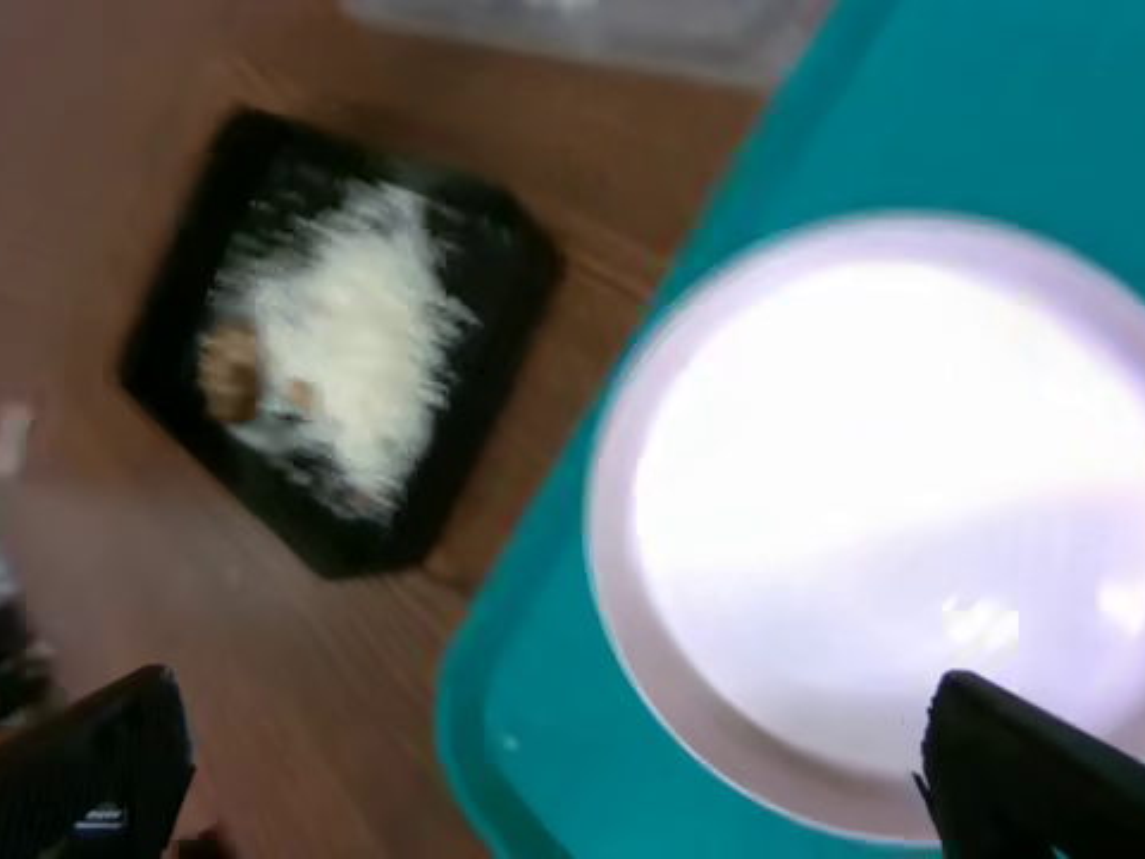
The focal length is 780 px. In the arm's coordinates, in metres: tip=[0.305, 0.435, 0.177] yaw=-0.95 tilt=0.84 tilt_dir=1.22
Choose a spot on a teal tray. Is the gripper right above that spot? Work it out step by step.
Teal tray: pixel (1098, 120)
Going straight down, the gripper lands at: (853, 651)
Error right in the image ≈ 0.084 m
Error up in the image ≈ 0.162 m
Image right, in the arm's axes = (cos(yaw), sin(yaw)) = (cos(-0.95), sin(-0.95)) = (0.582, -0.813)
Image up, in the arm's axes = (-sin(yaw), cos(yaw)) = (0.813, 0.582)
Move = error right * image right + error up * image up = 0.084 * (0.582, -0.813) + 0.162 * (0.813, 0.582) = (0.181, 0.026) m
New position = tip + move = (0.305, 0.435) + (0.181, 0.026) = (0.486, 0.461) m
Length of the move = sqrt(0.181^2 + 0.026^2) = 0.183 m
Lined up (within 0.02 m)? 0.183 >= 0.02, so no
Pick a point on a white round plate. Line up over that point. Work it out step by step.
White round plate: pixel (919, 480)
Going straight down, the gripper lands at: (853, 651)
Error right in the image ≈ 0.023 m
Error up in the image ≈ 0.053 m
Image right, in the arm's axes = (cos(yaw), sin(yaw)) = (cos(-0.95), sin(-0.95)) = (0.582, -0.813)
Image up, in the arm's axes = (-sin(yaw), cos(yaw)) = (0.813, 0.582)
Move = error right * image right + error up * image up = 0.023 * (0.582, -0.813) + 0.053 * (0.813, 0.582) = (0.056, 0.012) m
New position = tip + move = (0.305, 0.435) + (0.056, 0.012) = (0.361, 0.447) m
Length of the move = sqrt(0.056^2 + 0.012^2) = 0.057 m
Already lined up (within 0.02 m)? 0.057 >= 0.02, so no
